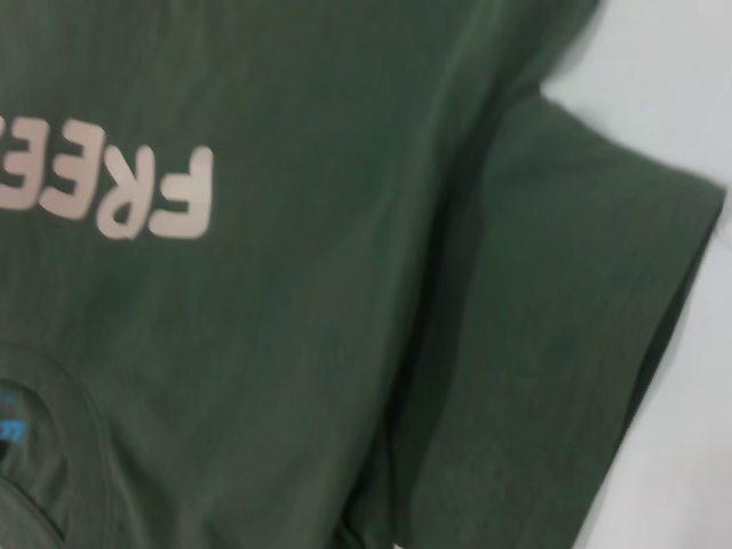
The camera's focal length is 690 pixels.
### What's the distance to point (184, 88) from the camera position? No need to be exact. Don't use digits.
Thirty-eight centimetres

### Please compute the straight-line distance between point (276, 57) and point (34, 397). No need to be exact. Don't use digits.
Twenty-two centimetres

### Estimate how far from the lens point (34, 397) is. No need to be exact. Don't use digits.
Thirty-six centimetres

